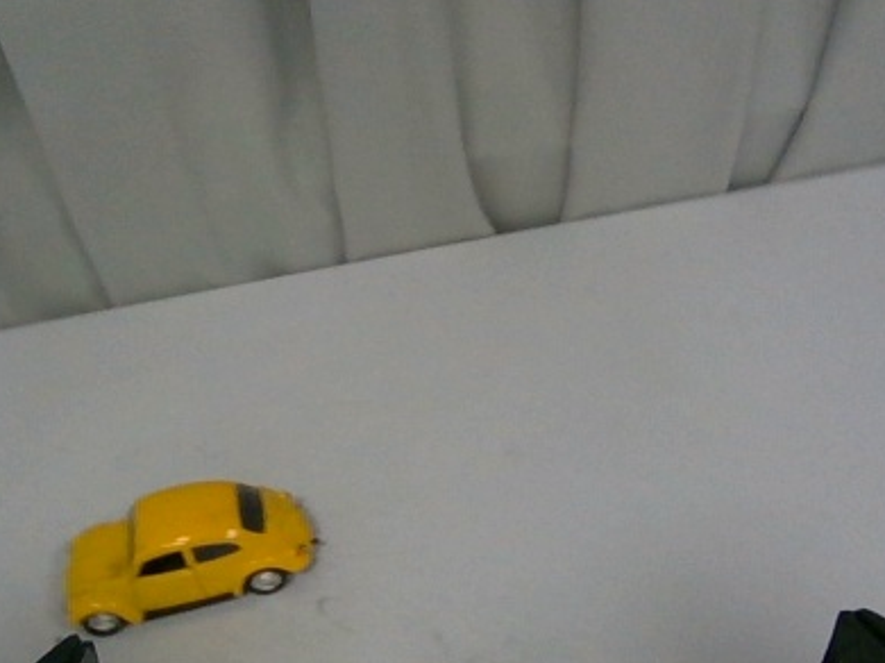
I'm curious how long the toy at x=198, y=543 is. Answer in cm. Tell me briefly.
The longest side of the toy at x=198, y=543 is approximately 10.3 centimeters.
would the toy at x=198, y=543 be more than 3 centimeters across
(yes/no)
Yes
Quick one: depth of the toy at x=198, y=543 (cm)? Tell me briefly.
The distance between the lens and the toy at x=198, y=543 is 35.3 centimeters.
